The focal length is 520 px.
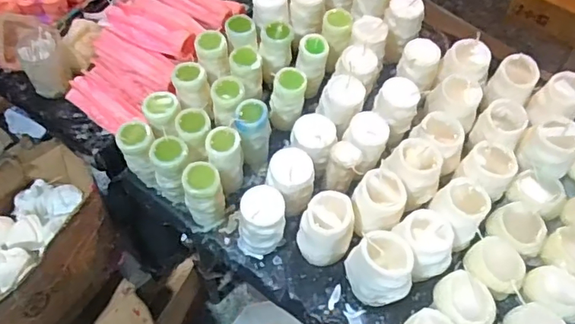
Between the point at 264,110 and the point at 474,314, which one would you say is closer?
the point at 474,314

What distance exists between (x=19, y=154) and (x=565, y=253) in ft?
2.914

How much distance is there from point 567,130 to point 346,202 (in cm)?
33.7

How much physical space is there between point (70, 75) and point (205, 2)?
25.8 cm

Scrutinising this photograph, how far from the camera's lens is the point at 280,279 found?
2.382 ft

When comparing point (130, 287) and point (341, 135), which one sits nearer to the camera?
point (341, 135)

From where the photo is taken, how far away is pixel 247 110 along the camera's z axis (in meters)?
0.738

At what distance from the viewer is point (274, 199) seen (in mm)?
660

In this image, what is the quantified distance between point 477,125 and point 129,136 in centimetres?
51.6

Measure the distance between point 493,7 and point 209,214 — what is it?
5.533 ft

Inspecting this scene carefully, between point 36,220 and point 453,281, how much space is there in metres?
0.705

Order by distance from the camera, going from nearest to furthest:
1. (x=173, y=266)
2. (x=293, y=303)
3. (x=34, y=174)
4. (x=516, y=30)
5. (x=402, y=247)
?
1. (x=402, y=247)
2. (x=293, y=303)
3. (x=34, y=174)
4. (x=173, y=266)
5. (x=516, y=30)

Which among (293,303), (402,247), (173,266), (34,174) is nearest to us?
(402,247)

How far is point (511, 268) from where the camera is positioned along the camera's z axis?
679 millimetres

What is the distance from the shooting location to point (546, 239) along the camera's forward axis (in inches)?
27.97

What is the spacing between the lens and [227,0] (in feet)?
3.100

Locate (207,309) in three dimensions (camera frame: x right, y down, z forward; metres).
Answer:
(-0.210, 0.388, 1.355)

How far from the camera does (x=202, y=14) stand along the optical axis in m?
0.892

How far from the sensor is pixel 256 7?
0.862 m

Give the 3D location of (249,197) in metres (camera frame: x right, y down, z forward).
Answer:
(-0.048, 0.045, 0.653)

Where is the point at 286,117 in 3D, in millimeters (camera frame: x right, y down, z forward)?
(-2, -69, 805)

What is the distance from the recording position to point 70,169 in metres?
0.964

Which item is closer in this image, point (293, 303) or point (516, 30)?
point (293, 303)
